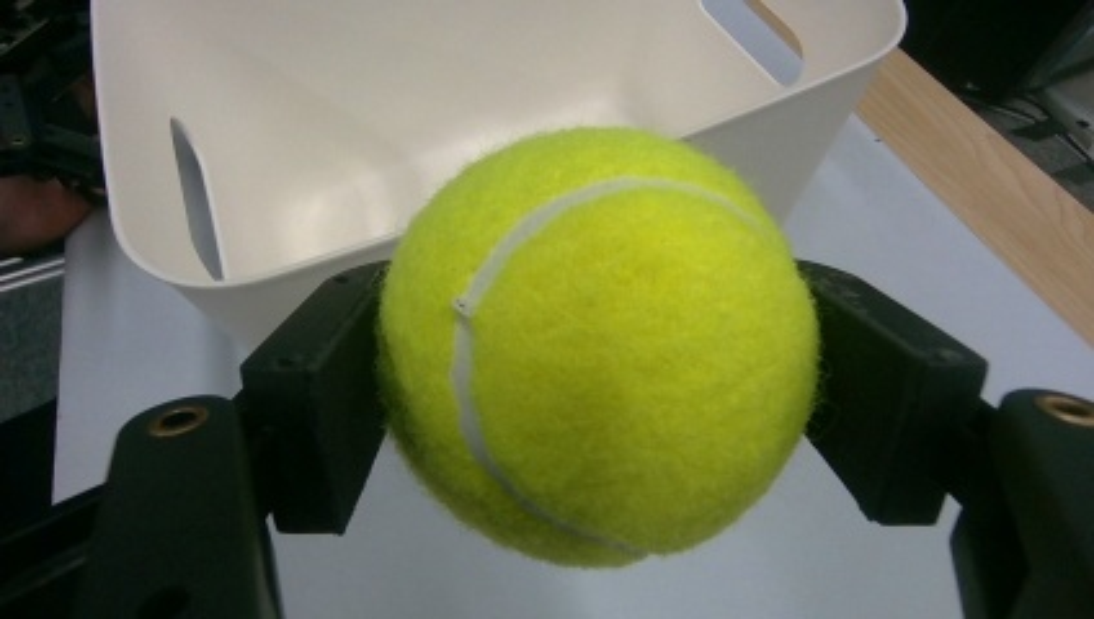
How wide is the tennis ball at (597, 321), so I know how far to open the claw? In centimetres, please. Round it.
Roughly 6 centimetres.

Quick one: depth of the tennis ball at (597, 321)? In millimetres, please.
Roughly 68 millimetres from the viewpoint.

